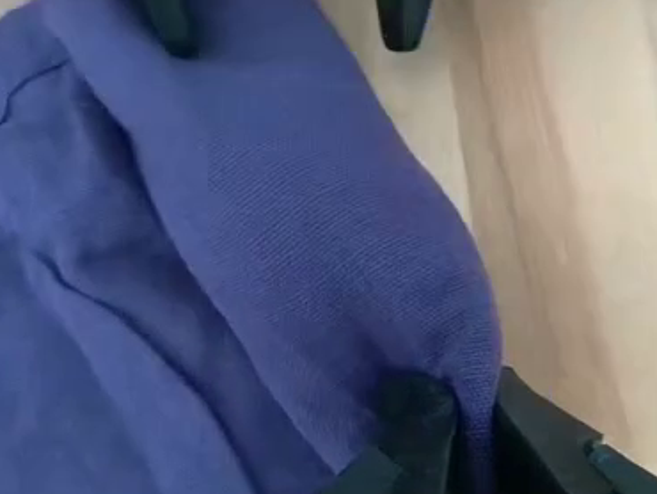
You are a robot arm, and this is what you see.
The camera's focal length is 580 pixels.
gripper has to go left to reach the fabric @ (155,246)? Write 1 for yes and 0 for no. 1
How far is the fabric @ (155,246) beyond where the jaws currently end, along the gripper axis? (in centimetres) Around 1.9 centimetres to go.
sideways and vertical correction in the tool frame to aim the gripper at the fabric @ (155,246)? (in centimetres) Go 6.3 centimetres to the left and 2.6 centimetres up.
